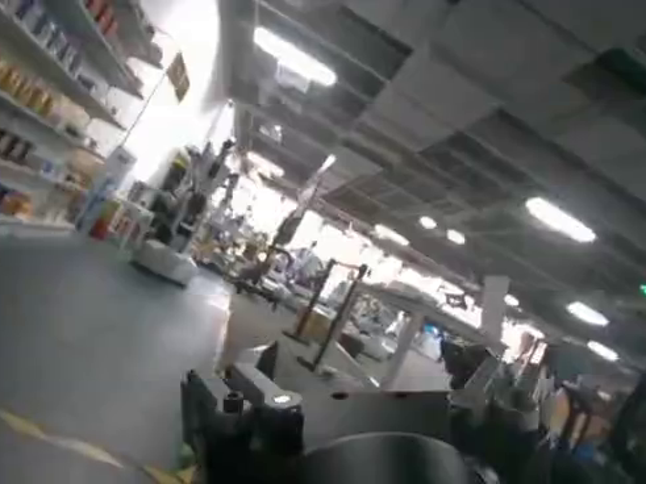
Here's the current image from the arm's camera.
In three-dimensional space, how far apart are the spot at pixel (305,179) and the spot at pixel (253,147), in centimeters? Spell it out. one hundred twenty-seven centimetres
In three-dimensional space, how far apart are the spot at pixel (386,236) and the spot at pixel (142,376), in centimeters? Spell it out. seven hundred fifteen centimetres
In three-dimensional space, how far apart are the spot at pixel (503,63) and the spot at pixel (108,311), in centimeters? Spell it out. three hundred fifty-six centimetres
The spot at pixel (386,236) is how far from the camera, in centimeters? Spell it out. eight hundred sixty-nine centimetres
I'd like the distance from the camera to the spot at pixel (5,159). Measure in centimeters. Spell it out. two hundred eighty-four centimetres
